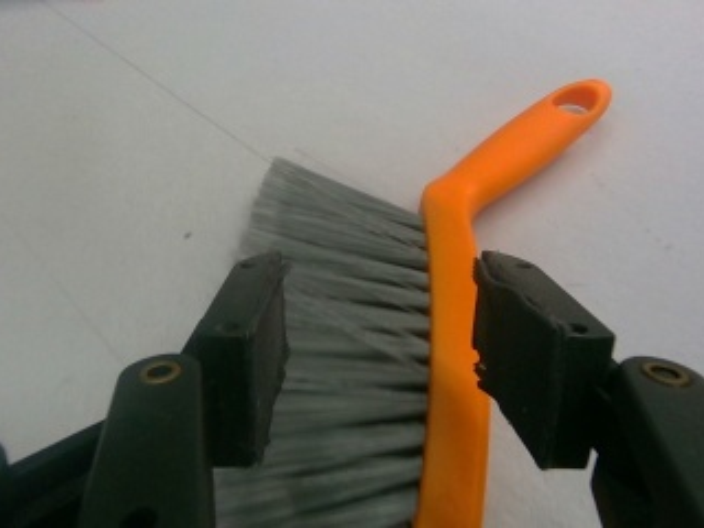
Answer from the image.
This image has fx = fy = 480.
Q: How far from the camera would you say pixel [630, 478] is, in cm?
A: 6.2
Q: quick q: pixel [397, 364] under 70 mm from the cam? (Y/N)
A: N
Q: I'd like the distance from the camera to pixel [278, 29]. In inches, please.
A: 10.5
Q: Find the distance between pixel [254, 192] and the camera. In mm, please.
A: 193
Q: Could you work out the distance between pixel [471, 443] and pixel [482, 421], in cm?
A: 0.7
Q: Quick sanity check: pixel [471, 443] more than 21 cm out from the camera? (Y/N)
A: N
